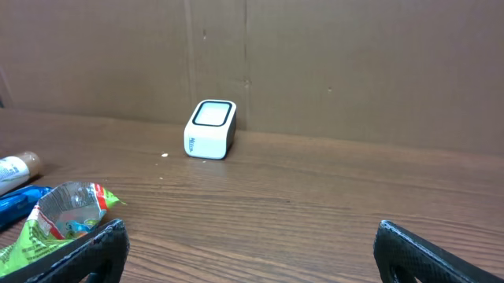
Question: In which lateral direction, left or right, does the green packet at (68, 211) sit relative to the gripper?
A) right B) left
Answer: B)

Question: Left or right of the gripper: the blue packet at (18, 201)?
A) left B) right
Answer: A)

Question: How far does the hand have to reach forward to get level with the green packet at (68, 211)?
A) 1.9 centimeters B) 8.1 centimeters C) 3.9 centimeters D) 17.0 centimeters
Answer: D)

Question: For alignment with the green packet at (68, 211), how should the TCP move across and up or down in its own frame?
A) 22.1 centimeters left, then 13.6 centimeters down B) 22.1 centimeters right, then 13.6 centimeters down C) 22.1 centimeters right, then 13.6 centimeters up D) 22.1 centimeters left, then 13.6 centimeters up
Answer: A)

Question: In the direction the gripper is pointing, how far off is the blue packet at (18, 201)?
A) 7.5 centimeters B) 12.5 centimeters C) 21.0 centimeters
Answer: C)

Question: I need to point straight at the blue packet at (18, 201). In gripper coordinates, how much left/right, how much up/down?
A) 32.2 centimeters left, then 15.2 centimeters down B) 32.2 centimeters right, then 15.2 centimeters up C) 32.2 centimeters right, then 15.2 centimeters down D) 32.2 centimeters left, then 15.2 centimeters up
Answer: A)

